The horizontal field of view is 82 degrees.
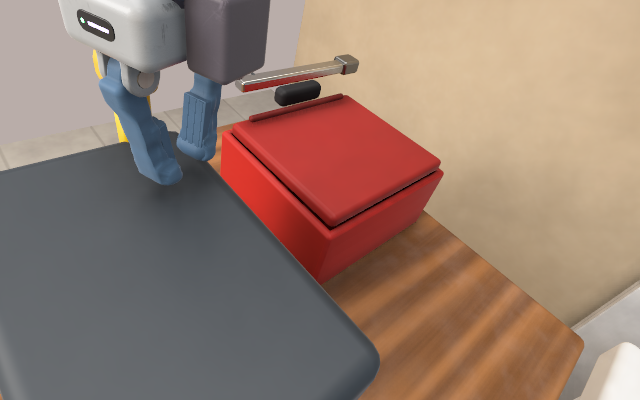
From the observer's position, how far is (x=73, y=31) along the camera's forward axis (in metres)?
0.15

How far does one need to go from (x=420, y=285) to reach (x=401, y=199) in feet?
0.40

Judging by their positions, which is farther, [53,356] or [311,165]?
[311,165]

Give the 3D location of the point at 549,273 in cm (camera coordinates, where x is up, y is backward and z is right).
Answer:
(-22.4, -112.1, 70.0)

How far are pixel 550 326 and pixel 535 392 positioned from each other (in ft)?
0.34

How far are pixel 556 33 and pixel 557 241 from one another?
1.861 feet

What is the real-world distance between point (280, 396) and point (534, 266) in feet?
3.98

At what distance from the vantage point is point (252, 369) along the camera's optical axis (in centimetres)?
16.1

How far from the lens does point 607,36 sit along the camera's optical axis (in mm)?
834

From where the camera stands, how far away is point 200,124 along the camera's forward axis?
0.715 feet

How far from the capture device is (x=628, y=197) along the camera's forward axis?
91.0cm

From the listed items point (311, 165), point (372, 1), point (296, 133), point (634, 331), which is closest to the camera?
point (311, 165)

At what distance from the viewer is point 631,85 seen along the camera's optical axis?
83.4 centimetres

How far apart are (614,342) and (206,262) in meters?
1.23

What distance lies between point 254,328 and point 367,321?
10.60 inches

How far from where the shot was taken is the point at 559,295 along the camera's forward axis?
112.2 cm

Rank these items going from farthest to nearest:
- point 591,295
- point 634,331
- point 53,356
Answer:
point 591,295 > point 634,331 > point 53,356

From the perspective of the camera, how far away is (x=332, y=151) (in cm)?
43.9

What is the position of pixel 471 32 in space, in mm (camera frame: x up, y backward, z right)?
(476, -1044, 430)

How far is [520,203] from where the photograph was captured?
1.11 m

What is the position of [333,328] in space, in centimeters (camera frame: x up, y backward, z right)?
(-6.4, -18.3, 0.7)

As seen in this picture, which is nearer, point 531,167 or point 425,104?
point 531,167

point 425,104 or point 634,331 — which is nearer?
point 634,331
